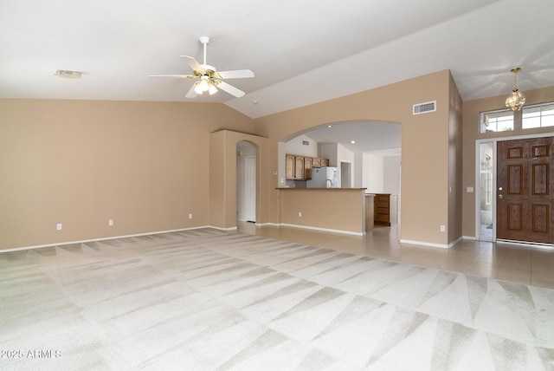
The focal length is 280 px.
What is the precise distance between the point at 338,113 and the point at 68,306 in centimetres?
573

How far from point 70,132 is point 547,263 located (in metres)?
8.18

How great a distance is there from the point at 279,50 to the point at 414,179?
3.37 m

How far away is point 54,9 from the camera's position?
8.54 feet

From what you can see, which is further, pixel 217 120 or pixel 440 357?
pixel 217 120

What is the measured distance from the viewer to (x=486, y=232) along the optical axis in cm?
578

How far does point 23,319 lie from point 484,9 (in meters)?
5.91

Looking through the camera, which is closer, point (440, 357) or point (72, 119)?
point (440, 357)

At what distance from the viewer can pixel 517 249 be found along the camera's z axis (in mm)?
4898

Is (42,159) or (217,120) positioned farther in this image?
(217,120)

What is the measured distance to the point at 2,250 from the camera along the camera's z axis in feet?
15.4

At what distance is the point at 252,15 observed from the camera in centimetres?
321

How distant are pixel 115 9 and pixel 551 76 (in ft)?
21.5

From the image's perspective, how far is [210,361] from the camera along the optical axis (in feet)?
5.82

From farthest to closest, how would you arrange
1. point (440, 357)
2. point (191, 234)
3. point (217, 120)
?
point (217, 120) > point (191, 234) > point (440, 357)

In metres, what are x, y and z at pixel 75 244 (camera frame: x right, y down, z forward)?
(-3.78, 1.11, 5.20)

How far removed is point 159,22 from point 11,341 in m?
3.22

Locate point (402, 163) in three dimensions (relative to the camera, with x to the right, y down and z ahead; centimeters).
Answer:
(245, -43, 543)

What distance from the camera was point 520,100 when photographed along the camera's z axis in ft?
14.4

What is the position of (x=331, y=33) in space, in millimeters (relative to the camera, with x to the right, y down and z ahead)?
(763, -2108, 3842)

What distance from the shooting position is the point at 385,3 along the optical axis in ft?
10.4

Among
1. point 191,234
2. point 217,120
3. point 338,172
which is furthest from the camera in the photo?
point 338,172

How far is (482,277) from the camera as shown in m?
3.35
